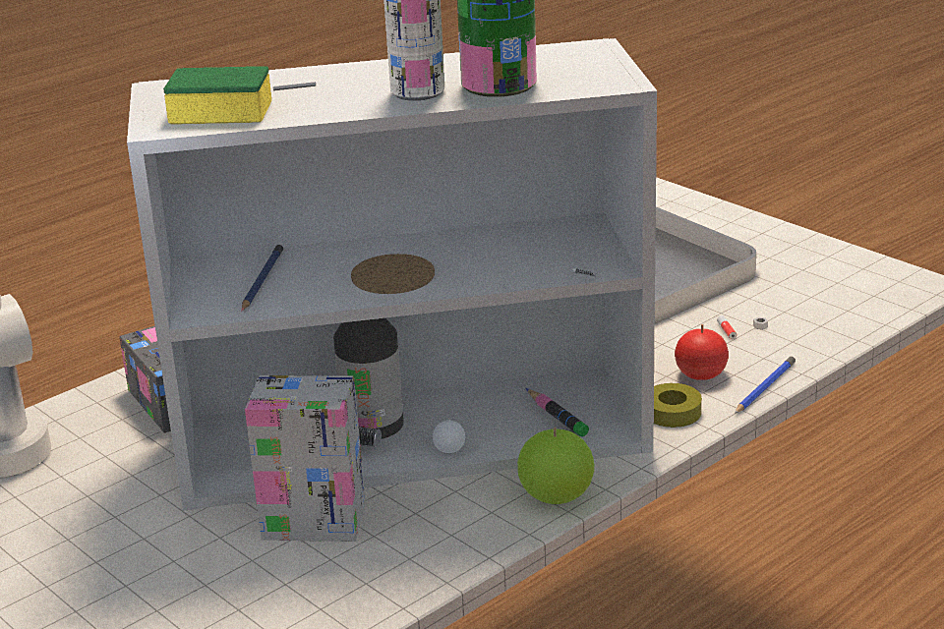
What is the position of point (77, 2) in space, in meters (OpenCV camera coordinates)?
(-1.431, -1.132, 5.826)

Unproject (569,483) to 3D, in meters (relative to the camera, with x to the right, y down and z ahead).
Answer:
(0.098, 0.169, 1.608)

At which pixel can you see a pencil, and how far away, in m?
(262, 276), 1.649 m

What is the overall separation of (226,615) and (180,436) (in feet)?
0.683

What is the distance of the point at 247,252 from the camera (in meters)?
1.723

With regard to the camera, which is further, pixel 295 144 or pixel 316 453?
pixel 295 144

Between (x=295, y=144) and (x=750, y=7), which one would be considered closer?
(x=295, y=144)

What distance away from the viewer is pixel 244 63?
5.124 metres

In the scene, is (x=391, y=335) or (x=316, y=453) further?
(x=391, y=335)

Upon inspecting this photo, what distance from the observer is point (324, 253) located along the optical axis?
171.2 cm

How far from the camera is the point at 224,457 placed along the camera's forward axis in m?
1.729

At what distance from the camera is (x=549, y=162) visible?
68.34 inches

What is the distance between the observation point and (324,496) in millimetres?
1580

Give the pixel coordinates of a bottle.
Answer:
(372,371)

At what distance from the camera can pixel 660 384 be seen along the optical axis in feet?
5.951

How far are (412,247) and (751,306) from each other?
51.5 centimetres

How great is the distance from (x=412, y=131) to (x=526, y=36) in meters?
0.217

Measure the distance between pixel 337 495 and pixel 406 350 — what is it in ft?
0.910

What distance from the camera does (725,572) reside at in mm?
2656
